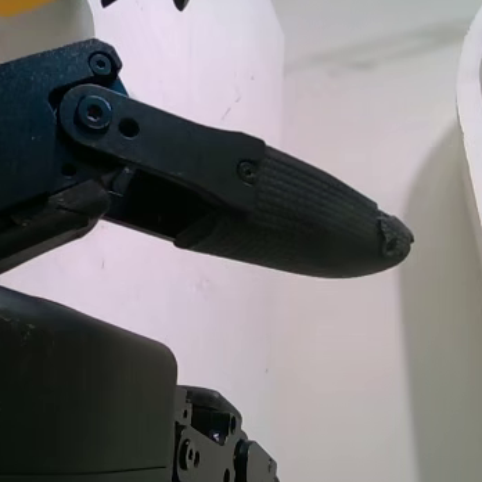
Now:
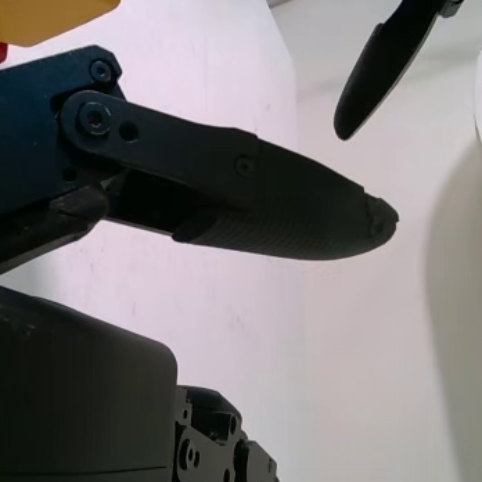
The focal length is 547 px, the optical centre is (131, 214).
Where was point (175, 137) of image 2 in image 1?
on the gripper
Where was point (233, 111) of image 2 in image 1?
[217, 80]
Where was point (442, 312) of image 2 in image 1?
[407, 283]
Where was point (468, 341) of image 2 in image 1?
[429, 312]
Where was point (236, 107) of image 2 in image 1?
[220, 76]
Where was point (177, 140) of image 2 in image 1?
on the gripper
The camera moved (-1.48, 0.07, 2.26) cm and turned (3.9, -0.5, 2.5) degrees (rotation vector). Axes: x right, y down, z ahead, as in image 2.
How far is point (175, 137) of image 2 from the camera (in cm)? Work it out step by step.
Match in image 1: it moves with the camera, so can't triangulate
Depth by eye ~ 9.5 cm
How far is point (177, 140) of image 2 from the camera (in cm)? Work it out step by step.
Match in image 1: it moves with the camera, so can't triangulate
Depth by eye ~ 9.5 cm
